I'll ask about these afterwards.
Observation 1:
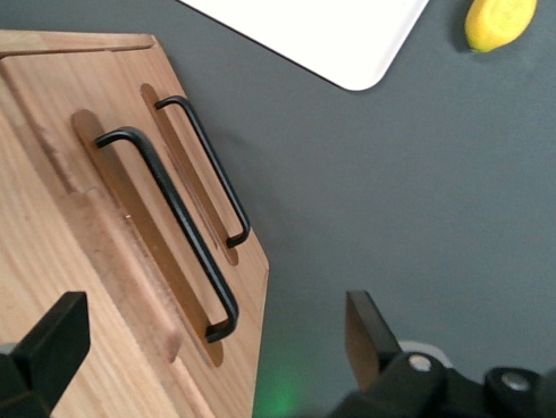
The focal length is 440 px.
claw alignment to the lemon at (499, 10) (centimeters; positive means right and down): (28, -16)
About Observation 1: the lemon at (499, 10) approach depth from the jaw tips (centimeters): 32
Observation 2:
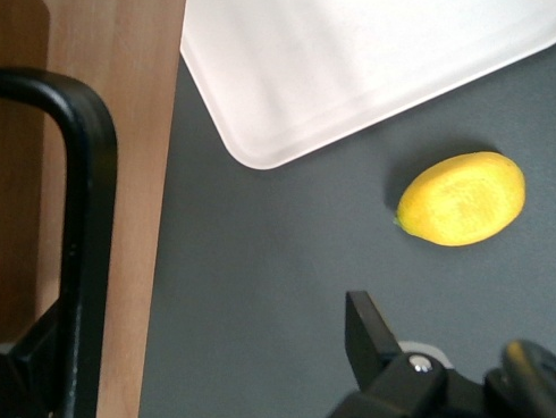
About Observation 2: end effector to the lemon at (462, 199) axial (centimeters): 13
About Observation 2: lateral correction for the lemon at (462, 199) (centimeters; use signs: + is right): 15
